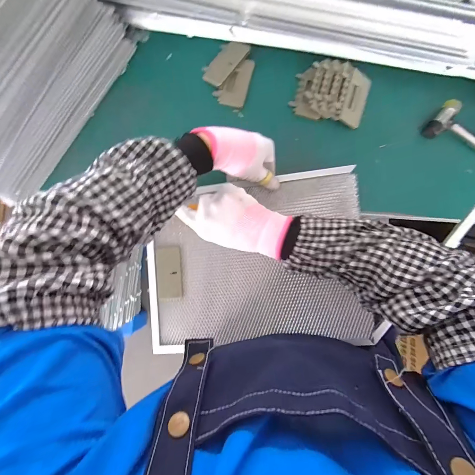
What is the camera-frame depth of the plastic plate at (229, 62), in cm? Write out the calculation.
Opposite edges: (243, 43), (207, 83)
Actual span across the line of sight ≈ 9.2 cm
Apparent span = √((243 − 207)² + (83 − 43)²) = 54 px
Focal length ≈ 260 px
Depth = focal length × actual span ÷ apparent span = 260 × 9.2 ÷ 54 = 44.3 cm
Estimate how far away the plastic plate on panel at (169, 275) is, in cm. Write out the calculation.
Opposite edges: (167, 245), (170, 298)
Actual span across the line of sight ≈ 9.0 cm
Apparent span = √((170 − 167)² + (298 − 245)²) = 53 px
Depth = focal length × actual span ÷ apparent span = 260 × 9.0 ÷ 53 = 44.2 cm
